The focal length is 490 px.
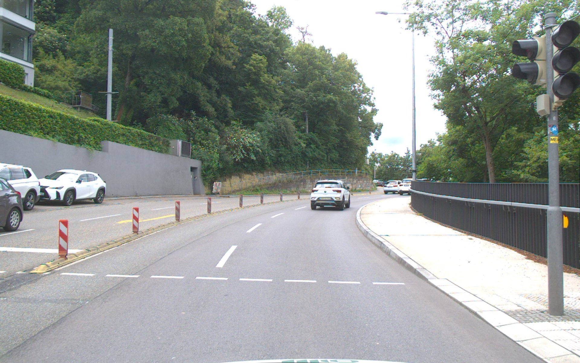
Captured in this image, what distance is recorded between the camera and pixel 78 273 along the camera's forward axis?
307 inches

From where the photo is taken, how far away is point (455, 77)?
2101cm

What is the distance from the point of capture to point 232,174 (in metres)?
46.2

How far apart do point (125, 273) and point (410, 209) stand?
1733 cm

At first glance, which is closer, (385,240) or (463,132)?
(385,240)

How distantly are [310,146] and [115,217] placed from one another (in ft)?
136

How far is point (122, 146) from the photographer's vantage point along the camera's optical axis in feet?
103

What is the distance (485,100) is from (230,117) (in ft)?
118

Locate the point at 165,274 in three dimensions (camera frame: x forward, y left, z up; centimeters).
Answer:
(789, 209, -148)

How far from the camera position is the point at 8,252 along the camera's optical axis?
9688 mm

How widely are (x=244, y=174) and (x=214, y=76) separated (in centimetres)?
1064

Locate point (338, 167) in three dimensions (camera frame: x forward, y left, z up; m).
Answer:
(66.53, -5.95, 1.50)

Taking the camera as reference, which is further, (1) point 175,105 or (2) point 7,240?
(1) point 175,105

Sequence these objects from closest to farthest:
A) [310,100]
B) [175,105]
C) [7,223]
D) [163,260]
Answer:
[163,260], [7,223], [175,105], [310,100]

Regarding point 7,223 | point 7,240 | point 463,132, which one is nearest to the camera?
point 7,240

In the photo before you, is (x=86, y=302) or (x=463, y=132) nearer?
(x=86, y=302)

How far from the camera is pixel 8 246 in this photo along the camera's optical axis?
34.6ft

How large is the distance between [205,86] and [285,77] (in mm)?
15786

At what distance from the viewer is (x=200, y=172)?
4093 cm

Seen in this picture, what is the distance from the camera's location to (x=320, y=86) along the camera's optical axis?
5936 cm

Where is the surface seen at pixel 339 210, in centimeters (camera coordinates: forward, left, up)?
(2574, -238, -161)

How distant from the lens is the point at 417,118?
26742 mm

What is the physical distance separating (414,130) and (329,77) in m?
34.4
